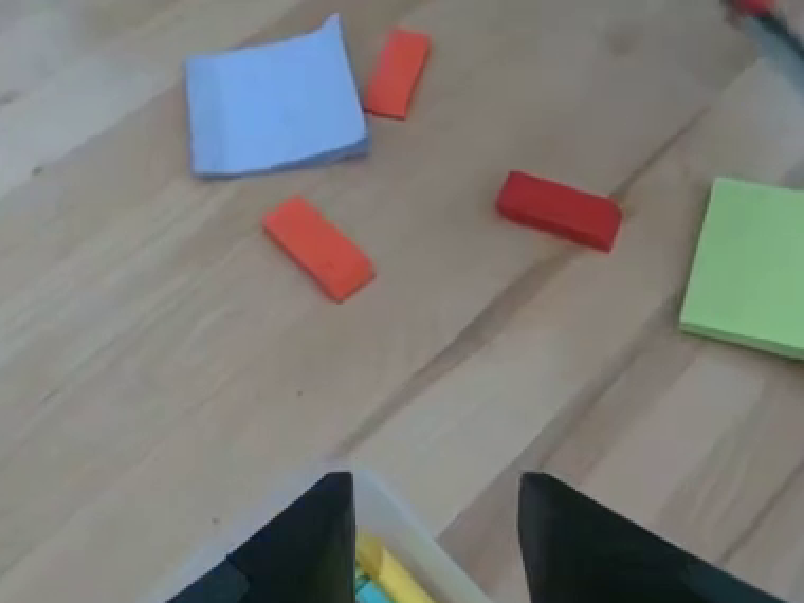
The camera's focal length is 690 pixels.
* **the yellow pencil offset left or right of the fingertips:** 10 millimeters left
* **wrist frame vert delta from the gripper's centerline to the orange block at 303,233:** 20 millimeters up
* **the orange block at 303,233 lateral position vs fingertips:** 40 millimeters left
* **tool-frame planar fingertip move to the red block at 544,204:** 57 millimeters right, 31 millimeters up
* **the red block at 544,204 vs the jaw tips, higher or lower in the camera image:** higher
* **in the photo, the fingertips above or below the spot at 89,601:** above
